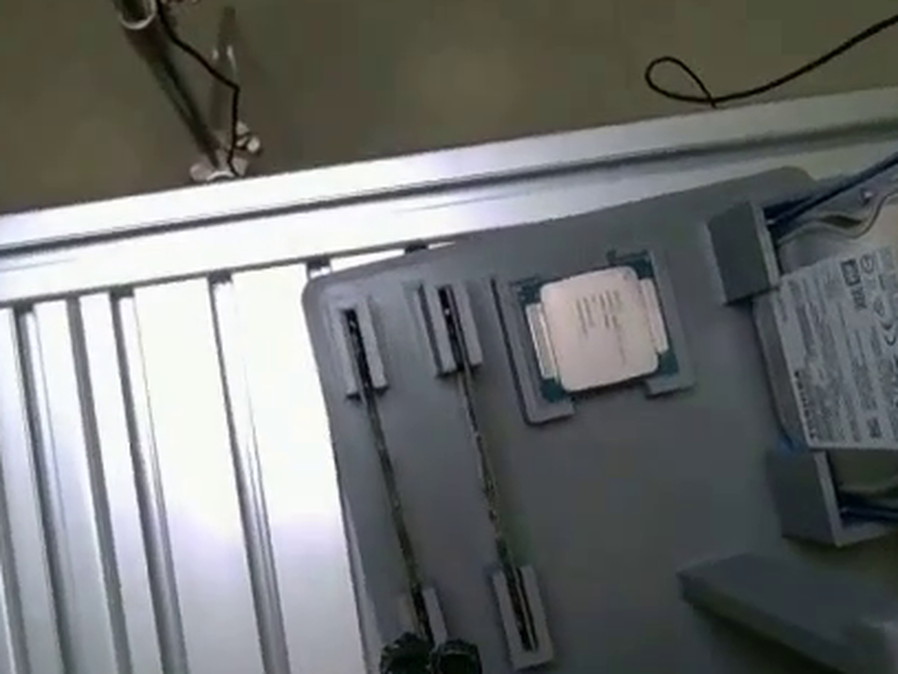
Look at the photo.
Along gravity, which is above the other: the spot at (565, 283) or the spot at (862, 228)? spot at (862, 228)
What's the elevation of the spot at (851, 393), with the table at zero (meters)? 0.069
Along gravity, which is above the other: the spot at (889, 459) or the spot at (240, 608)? spot at (889, 459)
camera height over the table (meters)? 0.339
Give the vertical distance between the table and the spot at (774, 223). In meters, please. 0.038
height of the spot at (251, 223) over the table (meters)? 0.000
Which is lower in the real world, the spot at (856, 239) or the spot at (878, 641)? spot at (856, 239)
